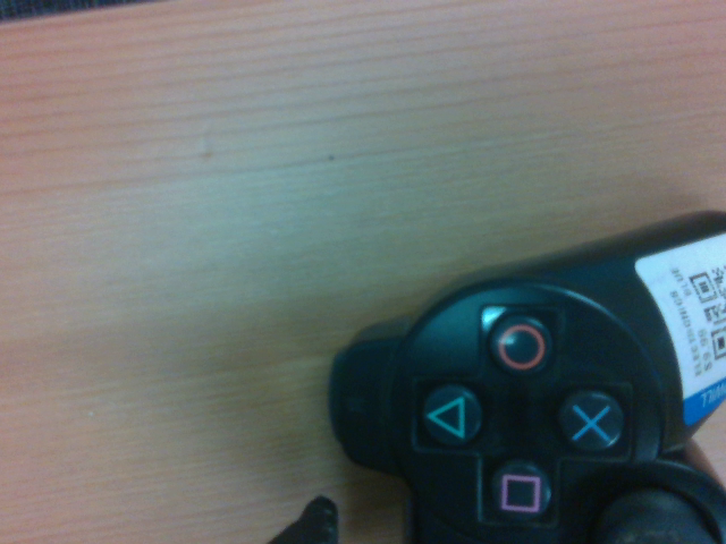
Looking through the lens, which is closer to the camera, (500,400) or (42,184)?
(500,400)

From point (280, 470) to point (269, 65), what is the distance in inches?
3.59

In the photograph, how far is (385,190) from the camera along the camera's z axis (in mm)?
153

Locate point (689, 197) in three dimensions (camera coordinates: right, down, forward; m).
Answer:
(0.072, -0.015, 0.155)

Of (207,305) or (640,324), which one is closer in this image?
(640,324)

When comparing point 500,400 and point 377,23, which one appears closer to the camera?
point 500,400

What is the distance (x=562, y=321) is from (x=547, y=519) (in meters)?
0.033

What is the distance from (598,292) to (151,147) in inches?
3.85

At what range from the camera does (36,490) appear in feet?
0.518

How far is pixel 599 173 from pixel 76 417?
5.09 inches

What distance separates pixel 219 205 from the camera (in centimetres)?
15.3

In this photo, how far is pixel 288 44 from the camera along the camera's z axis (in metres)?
0.150

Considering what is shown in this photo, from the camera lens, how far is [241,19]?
14.9 cm

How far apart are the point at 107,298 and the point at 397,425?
75mm

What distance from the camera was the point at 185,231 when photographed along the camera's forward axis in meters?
0.153

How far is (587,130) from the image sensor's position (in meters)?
0.153

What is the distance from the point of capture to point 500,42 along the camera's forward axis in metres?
0.151

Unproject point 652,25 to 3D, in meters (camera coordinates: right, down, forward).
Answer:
(0.063, -0.052, 0.151)

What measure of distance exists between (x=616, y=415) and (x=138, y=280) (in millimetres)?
102

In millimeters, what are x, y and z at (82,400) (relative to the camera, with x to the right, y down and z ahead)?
(-64, 31, 156)

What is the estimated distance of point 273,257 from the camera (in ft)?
0.506
